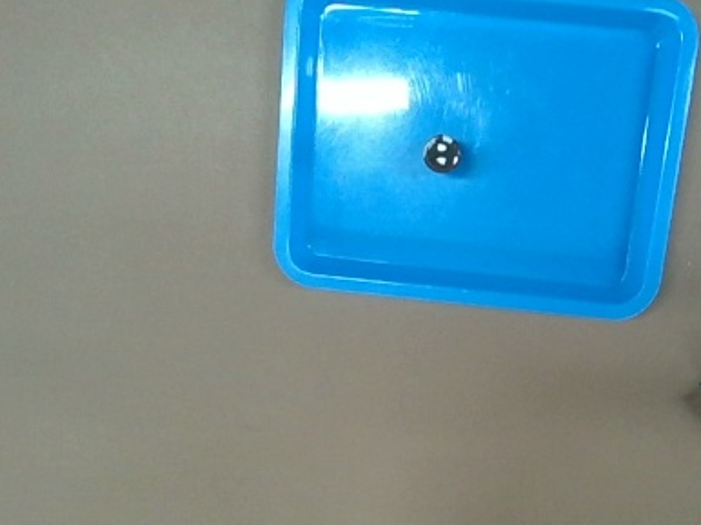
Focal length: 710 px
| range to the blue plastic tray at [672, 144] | 55.7 cm |
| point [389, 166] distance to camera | 62.6 cm |
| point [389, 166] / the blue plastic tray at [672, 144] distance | 24.0 cm |
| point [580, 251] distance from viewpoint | 60.6 cm |
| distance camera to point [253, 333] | 66.9 cm |
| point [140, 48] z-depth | 65.1 cm |
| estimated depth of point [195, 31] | 64.1 cm |
